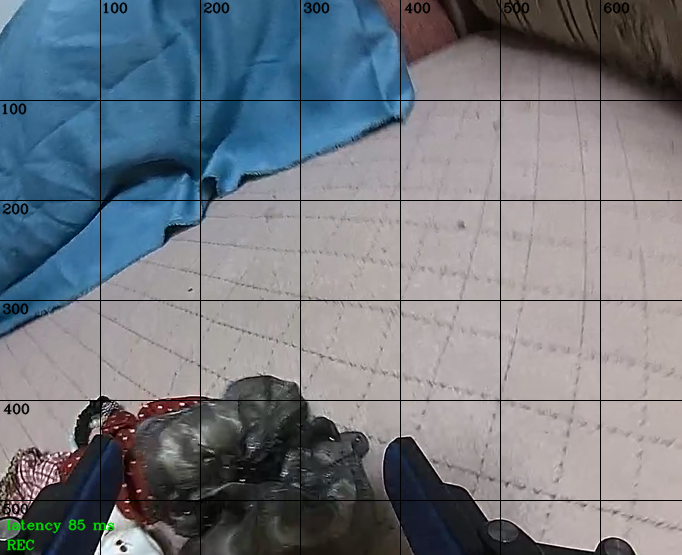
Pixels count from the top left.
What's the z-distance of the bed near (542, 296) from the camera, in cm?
Its depth is about 20.7 centimeters.
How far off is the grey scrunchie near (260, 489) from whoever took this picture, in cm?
14.5 centimeters or so.
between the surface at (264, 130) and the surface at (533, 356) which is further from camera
My answer is the surface at (264, 130).
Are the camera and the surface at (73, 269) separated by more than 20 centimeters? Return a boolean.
True
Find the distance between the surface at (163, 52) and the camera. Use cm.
Approximately 37.7 centimeters.
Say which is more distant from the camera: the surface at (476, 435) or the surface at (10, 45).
The surface at (10, 45), I'd say.
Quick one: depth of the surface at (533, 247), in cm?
The surface at (533, 247) sits about 23.1 centimeters away.
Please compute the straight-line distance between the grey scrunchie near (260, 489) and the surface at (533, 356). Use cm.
They're about 13.5 centimeters apart.
